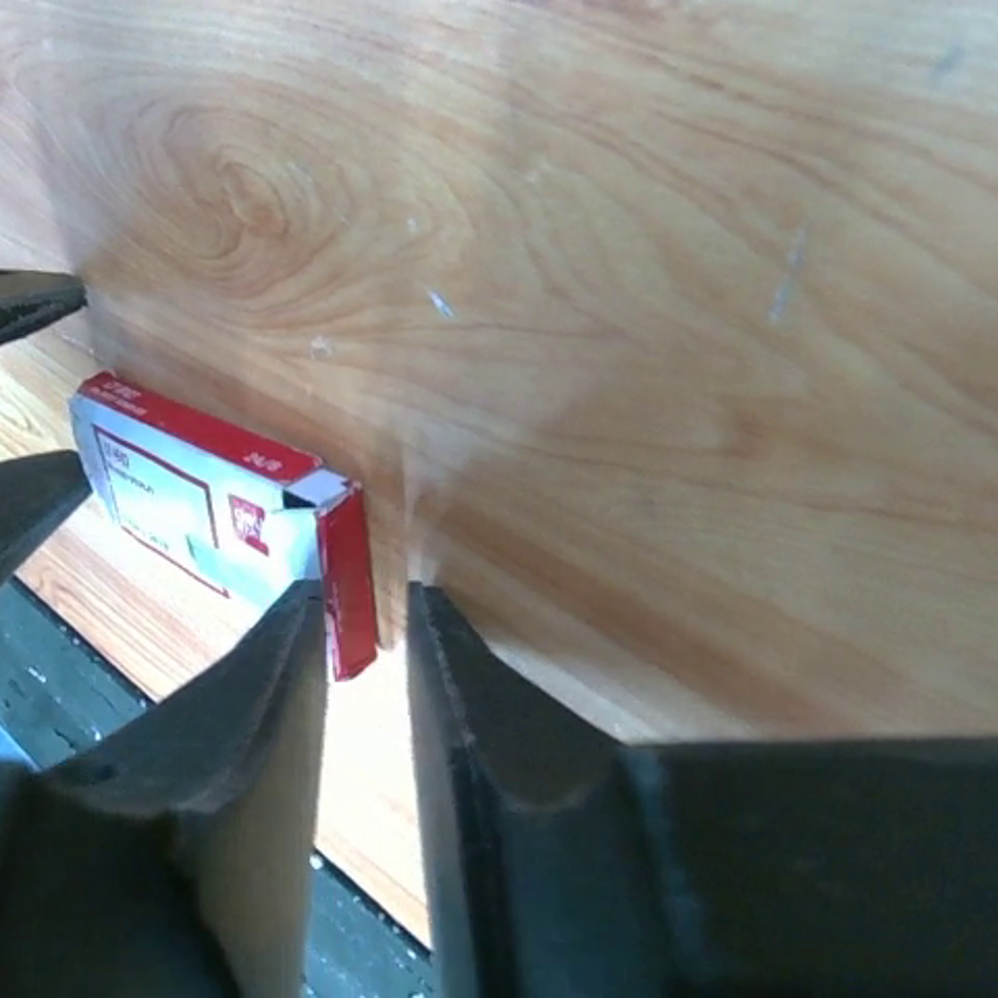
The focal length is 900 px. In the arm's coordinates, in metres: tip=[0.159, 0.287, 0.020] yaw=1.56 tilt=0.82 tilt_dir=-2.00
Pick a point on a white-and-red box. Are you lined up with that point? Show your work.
White-and-red box: pixel (225, 500)
Spot straight below the gripper: (374, 578)
Gap right in the image ≈ -0.027 m
Gap up in the image ≈ 0.009 m
Image right, in the arm's axes = (cos(yaw), sin(yaw)) = (cos(1.56), sin(1.56)) = (0.011, 1.000)
Image up, in the arm's axes = (-sin(yaw), cos(yaw)) = (-1.000, 0.011)
Move = gap right × image right + gap up × image up = -0.027 × (0.011, 1.000) + 0.009 × (-1.000, 0.011) = (-0.009, -0.027) m
Goal = tip + move = (0.159, 0.287) + (-0.009, -0.027) = (0.150, 0.260) m
Distance to move = √((-0.009)² + (-0.027)²) = 0.028 m
Lined up (within 0.02 m)? 0.028 ≥ 0.02, so no
